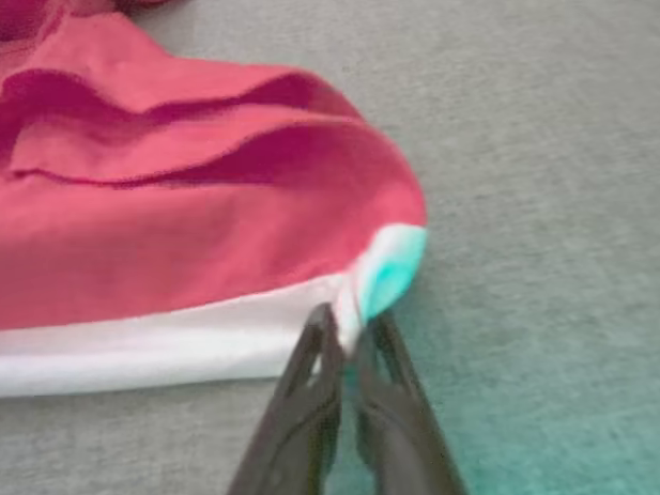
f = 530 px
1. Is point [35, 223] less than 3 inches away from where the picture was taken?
no
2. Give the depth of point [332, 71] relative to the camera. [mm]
~169 millimeters
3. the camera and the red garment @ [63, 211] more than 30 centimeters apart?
no
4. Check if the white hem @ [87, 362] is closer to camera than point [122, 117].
yes
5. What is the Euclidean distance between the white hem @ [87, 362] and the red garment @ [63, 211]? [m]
~0.033 meters
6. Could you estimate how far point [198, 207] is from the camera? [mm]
~113 millimeters
